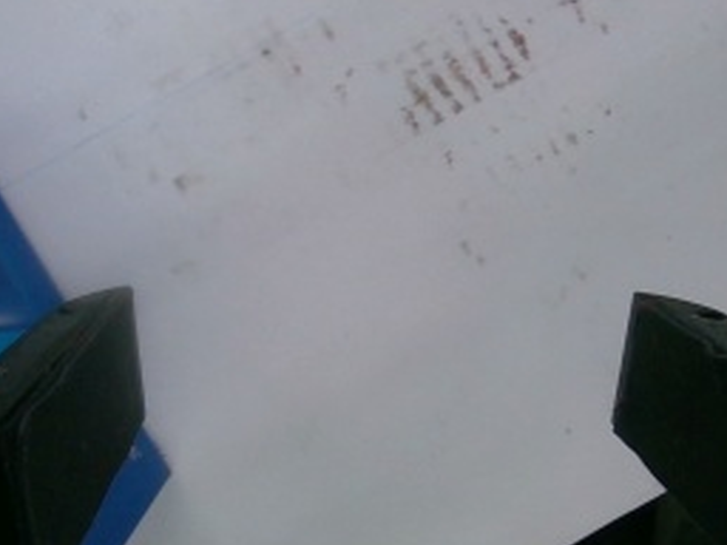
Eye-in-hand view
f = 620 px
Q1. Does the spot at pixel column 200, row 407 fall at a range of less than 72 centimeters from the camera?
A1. yes

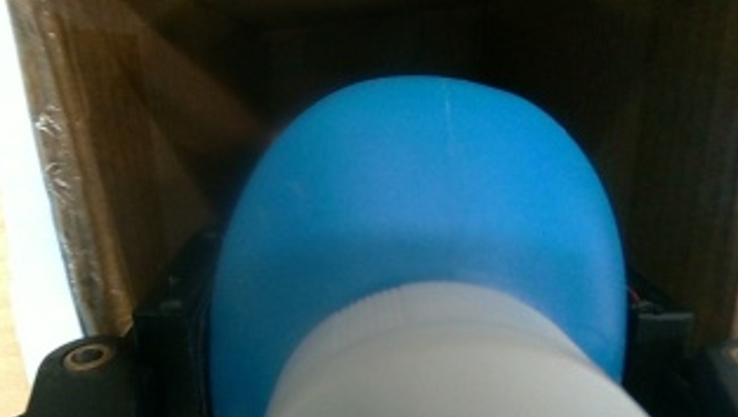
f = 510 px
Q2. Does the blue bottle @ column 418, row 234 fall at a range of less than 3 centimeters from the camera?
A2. no

